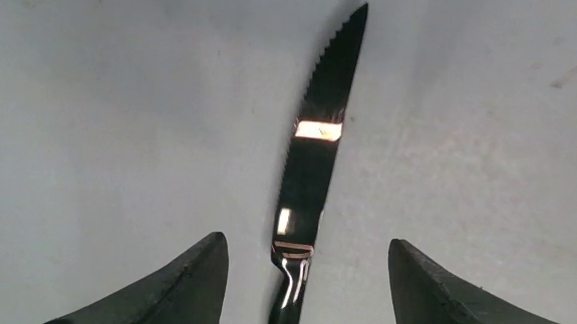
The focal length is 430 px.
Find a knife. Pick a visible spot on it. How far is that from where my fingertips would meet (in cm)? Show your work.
Where the fingertips would meet: at (305, 247), depth ≈ 14.9 cm
Knife: at (318, 126), depth ≈ 15.7 cm
Forward = object depth − fingertip depth = 15.7 − 14.9 = 0.8 cm
Right of the fingertips ≈ 0.5 cm
Down from the fingertips ≈ -4.3 cm
Straight-line distance = √(forward² + right² + down²) = √(0.8² + 0.5² + (-4.3)²) = 4.4 cm
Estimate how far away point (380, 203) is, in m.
0.18
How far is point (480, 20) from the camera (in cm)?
13.4
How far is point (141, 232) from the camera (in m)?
0.20
